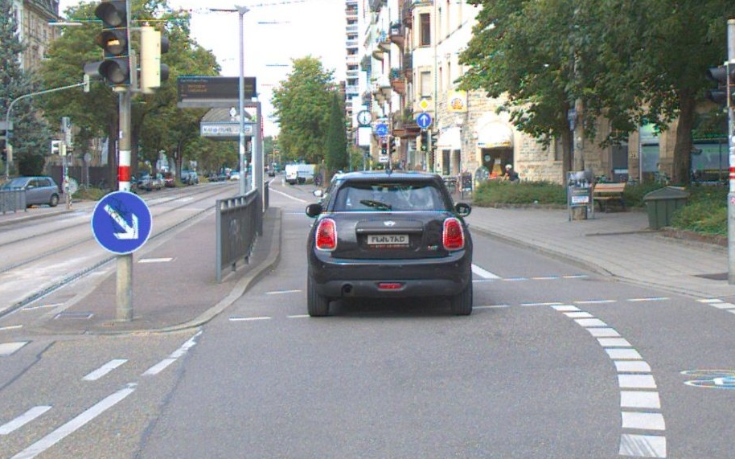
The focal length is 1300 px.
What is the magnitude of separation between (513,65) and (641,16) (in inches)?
751

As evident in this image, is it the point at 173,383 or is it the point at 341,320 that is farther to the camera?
the point at 341,320

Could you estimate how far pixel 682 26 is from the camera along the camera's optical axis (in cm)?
2493

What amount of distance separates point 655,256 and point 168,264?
796 centimetres

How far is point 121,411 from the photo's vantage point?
27.2ft

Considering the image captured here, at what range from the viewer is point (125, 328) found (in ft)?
41.2

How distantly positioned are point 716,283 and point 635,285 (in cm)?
104

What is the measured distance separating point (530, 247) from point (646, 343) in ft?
50.0

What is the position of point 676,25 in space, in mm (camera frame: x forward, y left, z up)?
(24608, -5936, 3725)

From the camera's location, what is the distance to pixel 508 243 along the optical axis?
27739mm

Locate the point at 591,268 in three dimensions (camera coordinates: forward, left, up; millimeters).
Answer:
(20957, -3624, -601)

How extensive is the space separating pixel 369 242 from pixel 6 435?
5.39m

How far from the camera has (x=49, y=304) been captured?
15.5 m

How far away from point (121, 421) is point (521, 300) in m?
7.29

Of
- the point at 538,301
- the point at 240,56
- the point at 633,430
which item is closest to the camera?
the point at 633,430

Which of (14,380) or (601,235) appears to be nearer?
(14,380)

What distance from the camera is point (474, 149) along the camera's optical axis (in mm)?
65926

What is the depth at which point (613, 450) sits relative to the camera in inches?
277

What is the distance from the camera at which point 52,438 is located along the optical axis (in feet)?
24.9

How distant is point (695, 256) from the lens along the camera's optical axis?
823 inches

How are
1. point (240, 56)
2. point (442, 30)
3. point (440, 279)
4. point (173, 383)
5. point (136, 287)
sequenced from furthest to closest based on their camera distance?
point (442, 30) > point (240, 56) > point (136, 287) > point (440, 279) > point (173, 383)

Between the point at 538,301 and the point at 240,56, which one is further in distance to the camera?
the point at 240,56

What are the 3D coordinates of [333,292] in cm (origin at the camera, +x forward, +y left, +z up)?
(1250, 33, -57)
